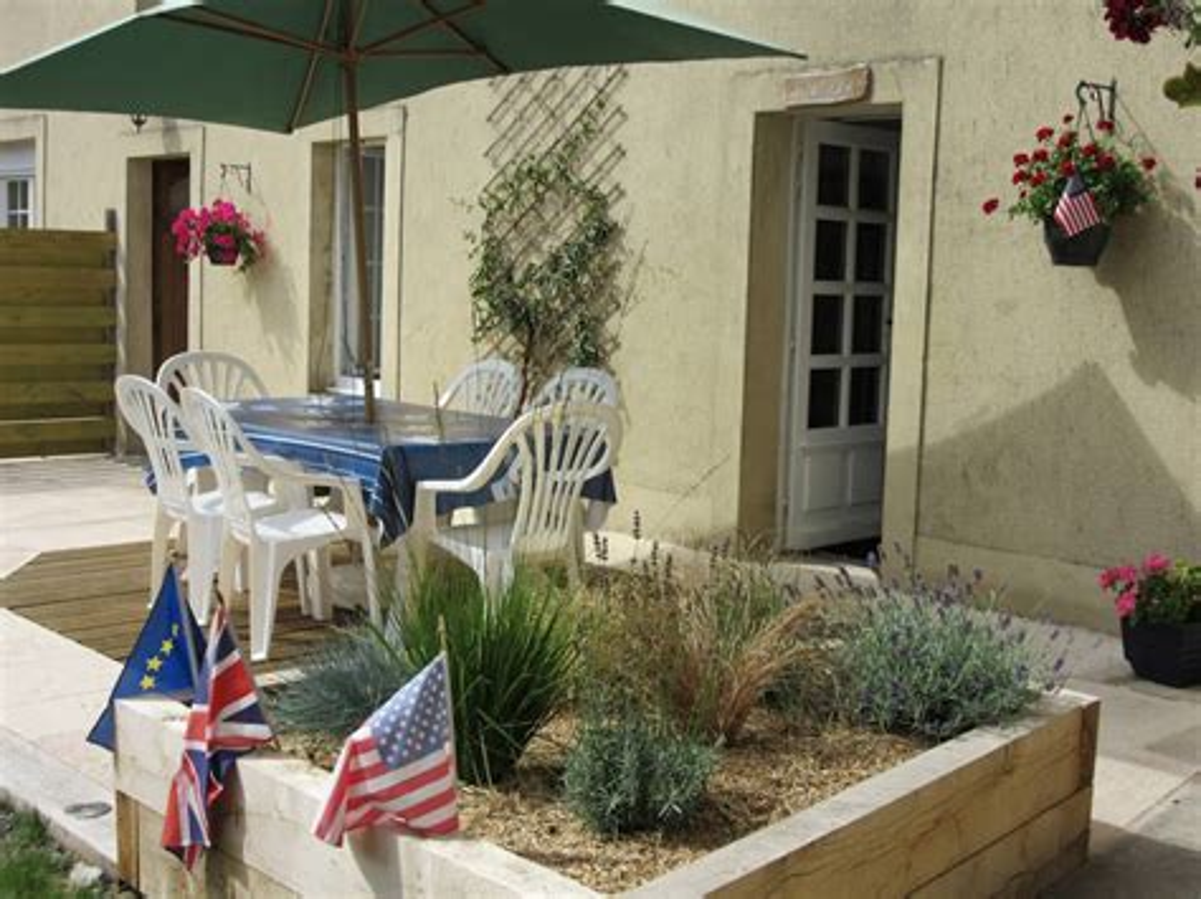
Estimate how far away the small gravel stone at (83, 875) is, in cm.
341.5
